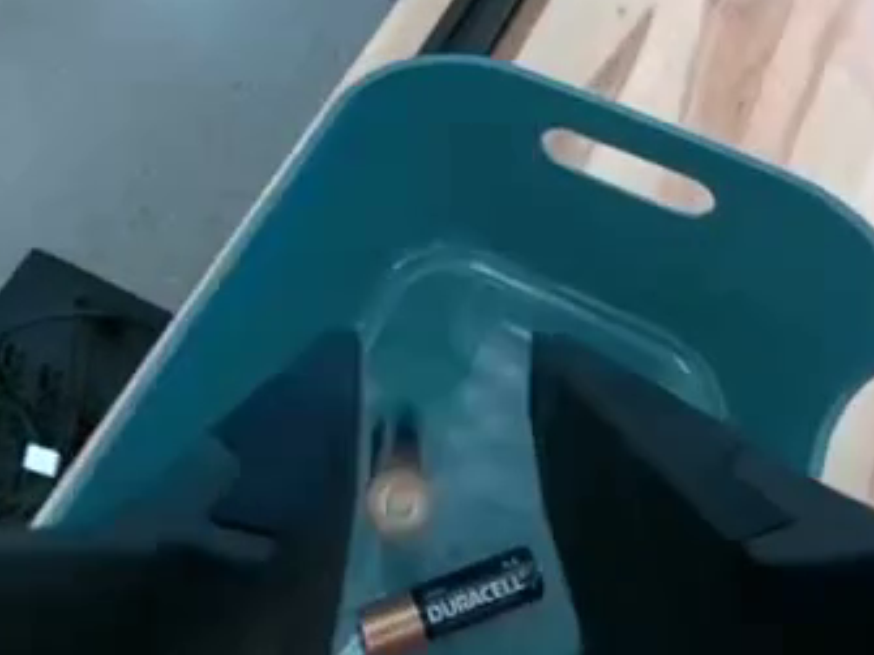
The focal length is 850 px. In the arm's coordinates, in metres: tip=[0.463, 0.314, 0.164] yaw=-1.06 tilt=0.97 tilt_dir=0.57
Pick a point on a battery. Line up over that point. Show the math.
Battery: pixel (450, 609)
Spot straight below the gripper: (457, 603)
Error right in the picture ≈ -0.003 m
Error up in the picture ≈ -0.002 m
Picture right, in the arm's axes = (cos(yaw), sin(yaw)) = (cos(-1.06), sin(-1.06)) = (0.489, -0.872)
Picture up, in the arm's axes = (-sin(yaw), cos(yaw)) = (0.872, 0.489)
Move = error right × picture right + error up × picture up = -0.003 × (0.489, -0.872) + (-0.002) × (0.872, 0.489) = (-0.003, 0.002) m
New position = tip + move = (0.463, 0.314) + (-0.003, 0.002) = (0.460, 0.316) m
Length of the move = √((-0.003)² + 0.002²) = 0.004 m
Lined up to begin with (within 0.02 m)? 0.004 < 0.02, so yes
